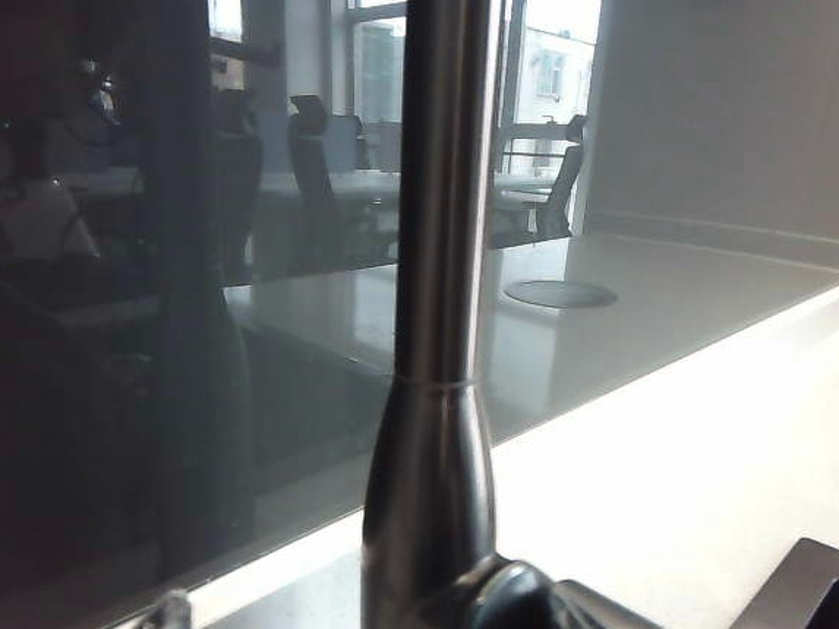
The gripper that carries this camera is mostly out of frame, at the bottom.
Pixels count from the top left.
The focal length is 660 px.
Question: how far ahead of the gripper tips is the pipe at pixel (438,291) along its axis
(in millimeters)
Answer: Still 95 mm.

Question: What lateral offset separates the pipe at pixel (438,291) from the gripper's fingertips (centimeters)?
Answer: 1.1 cm right or so.

